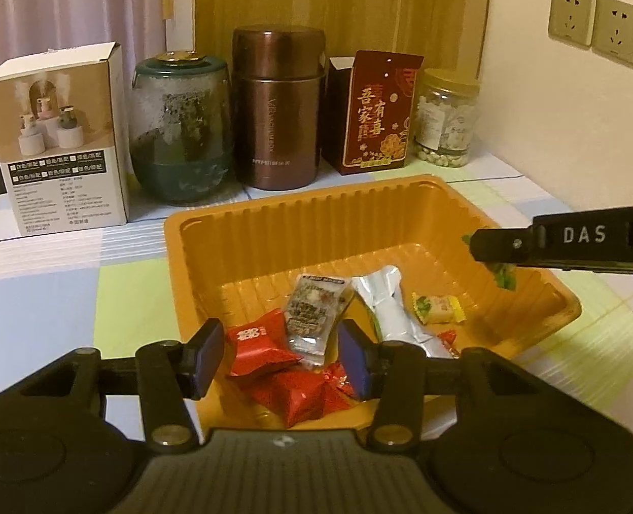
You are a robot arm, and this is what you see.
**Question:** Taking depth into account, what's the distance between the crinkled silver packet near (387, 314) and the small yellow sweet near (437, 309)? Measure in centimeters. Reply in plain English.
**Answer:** ~5.5 centimeters

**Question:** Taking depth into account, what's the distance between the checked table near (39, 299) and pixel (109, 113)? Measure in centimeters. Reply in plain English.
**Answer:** ~18.6 centimeters

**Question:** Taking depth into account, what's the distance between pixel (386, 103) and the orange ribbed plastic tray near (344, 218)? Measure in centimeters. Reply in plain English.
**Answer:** ~21.1 centimeters

